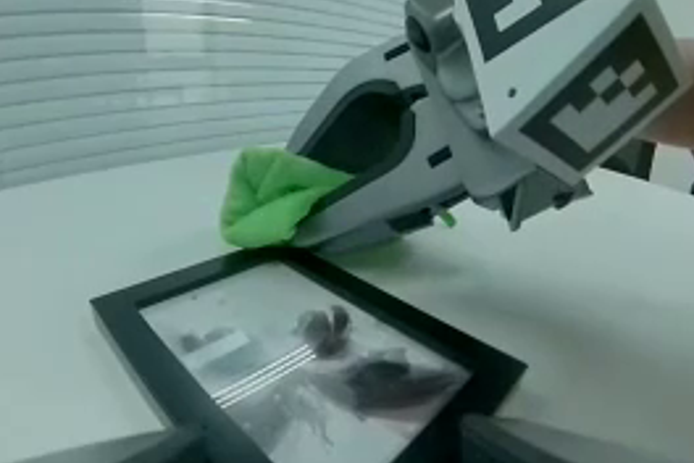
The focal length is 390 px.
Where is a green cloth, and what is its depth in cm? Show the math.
Position in the image: (269, 195)
Endpoints: (263, 247), (297, 156)
Apparent size = √((297 - 263)² + (247 - 156)²) = 97 px
Real size ≈ 4.9 cm
Distance from the camera = focal length × real size / apparent size = 390 × 4.9 / 97 = 19.7 cm
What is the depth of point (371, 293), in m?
0.190
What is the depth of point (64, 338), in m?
0.157
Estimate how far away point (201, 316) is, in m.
0.169
